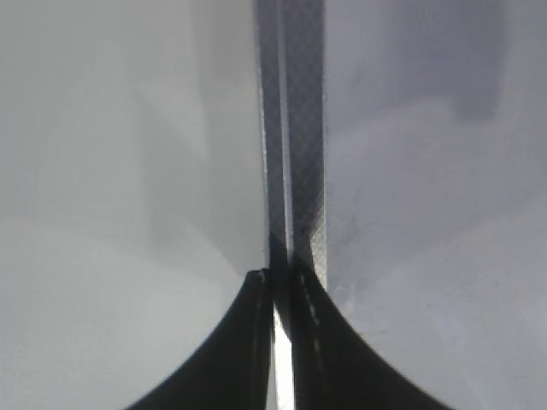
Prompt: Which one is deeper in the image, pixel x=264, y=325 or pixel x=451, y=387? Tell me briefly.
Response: Farther: pixel x=451, y=387

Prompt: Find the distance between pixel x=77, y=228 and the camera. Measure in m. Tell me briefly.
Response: Estimated at 0.121 metres.

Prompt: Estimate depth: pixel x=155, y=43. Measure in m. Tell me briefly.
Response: Close to 0.104 metres.

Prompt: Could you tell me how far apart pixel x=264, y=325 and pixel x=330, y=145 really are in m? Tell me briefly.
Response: Close to 0.047 metres.

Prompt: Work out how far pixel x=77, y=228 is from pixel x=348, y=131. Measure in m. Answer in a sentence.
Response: I get 0.080 metres.

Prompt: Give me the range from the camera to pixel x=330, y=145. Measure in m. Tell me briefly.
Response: 0.107 metres.

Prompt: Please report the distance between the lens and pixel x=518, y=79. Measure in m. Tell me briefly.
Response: About 0.102 metres.

